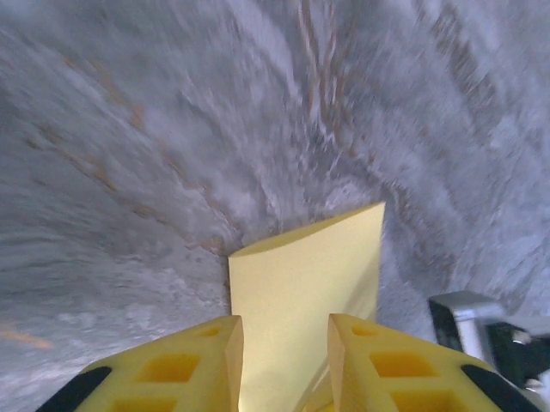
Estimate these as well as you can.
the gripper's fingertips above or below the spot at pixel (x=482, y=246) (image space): below
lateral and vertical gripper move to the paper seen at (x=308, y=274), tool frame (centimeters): 1.2 right / 2.6 down
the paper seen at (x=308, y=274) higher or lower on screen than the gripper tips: higher
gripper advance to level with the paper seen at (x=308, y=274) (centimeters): 6.2
